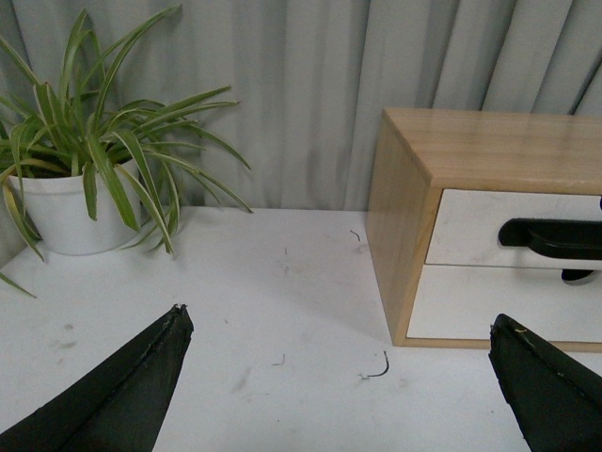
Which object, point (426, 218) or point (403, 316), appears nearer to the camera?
point (426, 218)

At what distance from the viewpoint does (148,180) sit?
47.8cm

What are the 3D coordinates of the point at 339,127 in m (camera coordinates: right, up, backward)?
(0.063, 0.171, -0.619)

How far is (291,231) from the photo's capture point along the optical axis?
2.133 feet

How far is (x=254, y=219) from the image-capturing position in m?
0.68

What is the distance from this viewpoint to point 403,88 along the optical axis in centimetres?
56.8

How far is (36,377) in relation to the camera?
381 millimetres

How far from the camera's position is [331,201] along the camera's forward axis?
0.70 metres

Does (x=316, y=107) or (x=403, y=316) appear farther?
(x=316, y=107)

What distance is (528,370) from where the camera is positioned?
0.09 meters

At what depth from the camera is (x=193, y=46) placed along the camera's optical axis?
0.56 m

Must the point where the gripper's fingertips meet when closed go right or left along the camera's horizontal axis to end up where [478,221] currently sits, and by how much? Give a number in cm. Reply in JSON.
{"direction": "right", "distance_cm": 15.3}

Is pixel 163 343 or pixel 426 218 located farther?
pixel 426 218

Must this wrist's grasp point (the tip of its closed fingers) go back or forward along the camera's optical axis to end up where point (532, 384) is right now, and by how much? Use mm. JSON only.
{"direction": "back", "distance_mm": 18}

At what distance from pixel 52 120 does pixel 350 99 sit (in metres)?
0.42

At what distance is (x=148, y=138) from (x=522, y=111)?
1.920ft

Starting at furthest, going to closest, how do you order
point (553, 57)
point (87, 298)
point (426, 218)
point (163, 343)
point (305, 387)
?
point (553, 57), point (87, 298), point (305, 387), point (426, 218), point (163, 343)

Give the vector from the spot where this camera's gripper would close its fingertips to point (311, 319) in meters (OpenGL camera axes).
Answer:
(0.005, -0.088, -0.367)

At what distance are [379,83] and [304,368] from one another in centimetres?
42.0

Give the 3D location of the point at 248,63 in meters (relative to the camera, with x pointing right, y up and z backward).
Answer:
(-0.080, 0.257, -0.572)

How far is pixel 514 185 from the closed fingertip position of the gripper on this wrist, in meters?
0.29

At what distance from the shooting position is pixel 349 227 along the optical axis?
66.7cm

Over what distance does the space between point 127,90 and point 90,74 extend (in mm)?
54

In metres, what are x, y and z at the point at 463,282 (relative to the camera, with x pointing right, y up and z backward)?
(0.163, -0.051, -0.376)

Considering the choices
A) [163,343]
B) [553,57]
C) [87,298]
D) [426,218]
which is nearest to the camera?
[163,343]

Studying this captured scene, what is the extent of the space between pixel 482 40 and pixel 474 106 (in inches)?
3.82

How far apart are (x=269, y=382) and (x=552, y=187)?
32.3 cm
